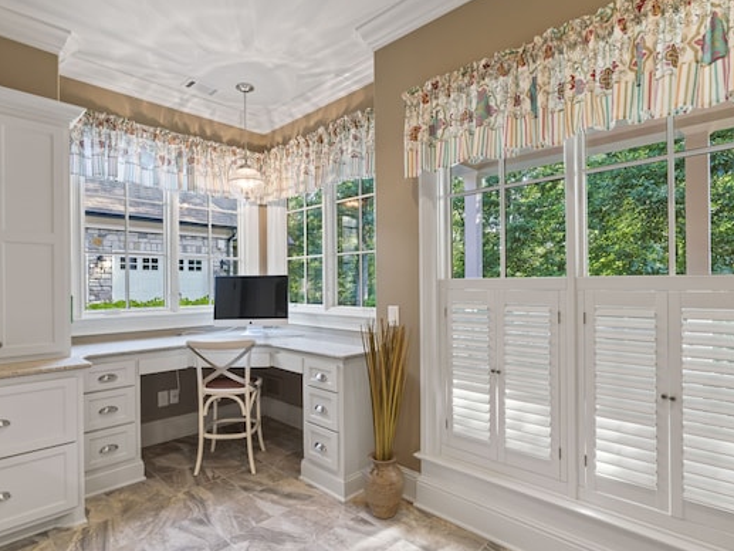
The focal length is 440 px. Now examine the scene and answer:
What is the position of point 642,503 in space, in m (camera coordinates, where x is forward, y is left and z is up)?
(1.77, -1.09, -0.90)

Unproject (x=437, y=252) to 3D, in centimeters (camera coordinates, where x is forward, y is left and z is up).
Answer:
(245, -39, 13)

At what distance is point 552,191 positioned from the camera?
2118 mm

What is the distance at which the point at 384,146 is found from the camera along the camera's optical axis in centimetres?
271

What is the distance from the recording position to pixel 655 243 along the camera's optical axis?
1.83 m

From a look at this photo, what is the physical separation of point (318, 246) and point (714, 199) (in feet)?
8.94

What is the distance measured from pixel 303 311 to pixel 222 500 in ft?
5.50

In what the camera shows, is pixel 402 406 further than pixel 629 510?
Yes

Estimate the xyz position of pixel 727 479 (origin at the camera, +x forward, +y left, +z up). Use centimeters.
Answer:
(160, -128, -72)

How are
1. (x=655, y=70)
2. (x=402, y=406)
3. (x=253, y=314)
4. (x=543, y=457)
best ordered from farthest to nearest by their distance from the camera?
1. (x=253, y=314)
2. (x=402, y=406)
3. (x=543, y=457)
4. (x=655, y=70)

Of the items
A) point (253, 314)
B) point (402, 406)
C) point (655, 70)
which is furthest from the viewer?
point (253, 314)

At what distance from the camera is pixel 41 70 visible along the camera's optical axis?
8.30 feet

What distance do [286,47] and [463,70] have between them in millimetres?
1260

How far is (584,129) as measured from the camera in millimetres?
1827

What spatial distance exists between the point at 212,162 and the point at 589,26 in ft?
9.50

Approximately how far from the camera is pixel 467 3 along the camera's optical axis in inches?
90.9

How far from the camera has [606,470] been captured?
185cm

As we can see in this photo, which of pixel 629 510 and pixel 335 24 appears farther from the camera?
pixel 335 24

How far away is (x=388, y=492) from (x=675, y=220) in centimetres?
182

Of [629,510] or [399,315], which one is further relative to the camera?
[399,315]

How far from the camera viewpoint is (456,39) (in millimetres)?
2356

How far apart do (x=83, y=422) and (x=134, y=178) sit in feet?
5.96

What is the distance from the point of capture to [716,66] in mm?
1516
